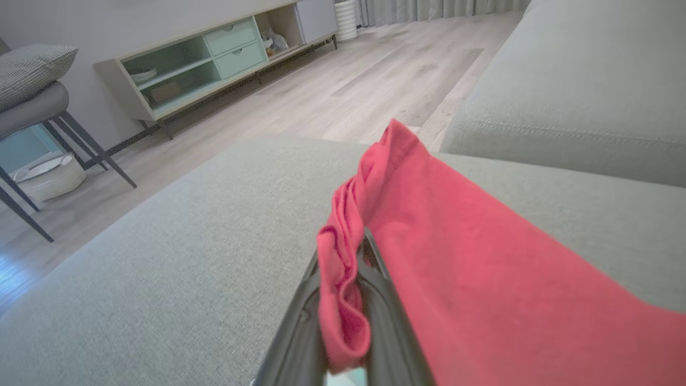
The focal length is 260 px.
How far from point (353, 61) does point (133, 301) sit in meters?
2.42

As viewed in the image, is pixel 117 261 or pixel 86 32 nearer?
pixel 117 261

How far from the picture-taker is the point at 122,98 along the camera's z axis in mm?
1657

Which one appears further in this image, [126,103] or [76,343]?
[126,103]

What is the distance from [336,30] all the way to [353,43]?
22.5 centimetres

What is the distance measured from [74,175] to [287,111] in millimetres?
1336

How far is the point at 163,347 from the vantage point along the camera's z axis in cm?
19.5

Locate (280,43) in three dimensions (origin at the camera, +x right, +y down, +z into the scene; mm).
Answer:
(-562, -1518, 2314)

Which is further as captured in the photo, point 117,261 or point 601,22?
point 601,22

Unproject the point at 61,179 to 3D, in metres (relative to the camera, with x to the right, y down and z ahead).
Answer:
(-1.648, -0.203, 1.471)

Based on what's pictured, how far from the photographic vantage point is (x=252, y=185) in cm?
34.4

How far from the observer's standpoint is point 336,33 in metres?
2.75

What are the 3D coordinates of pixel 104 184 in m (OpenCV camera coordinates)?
(-1.355, -0.170, 1.456)

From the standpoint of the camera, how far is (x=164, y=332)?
20.4cm

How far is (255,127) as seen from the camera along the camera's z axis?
1.55 meters

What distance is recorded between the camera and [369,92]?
1.58 meters

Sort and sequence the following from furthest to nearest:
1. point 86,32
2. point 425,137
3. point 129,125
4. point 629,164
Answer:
point 129,125, point 86,32, point 425,137, point 629,164

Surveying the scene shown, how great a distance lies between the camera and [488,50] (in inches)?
68.18

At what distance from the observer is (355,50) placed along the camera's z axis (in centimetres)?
251.2

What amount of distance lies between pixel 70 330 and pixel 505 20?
324.6 centimetres

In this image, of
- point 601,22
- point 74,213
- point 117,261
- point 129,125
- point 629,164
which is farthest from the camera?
point 129,125

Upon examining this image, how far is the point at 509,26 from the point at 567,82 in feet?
7.91

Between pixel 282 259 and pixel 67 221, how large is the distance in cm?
164.9
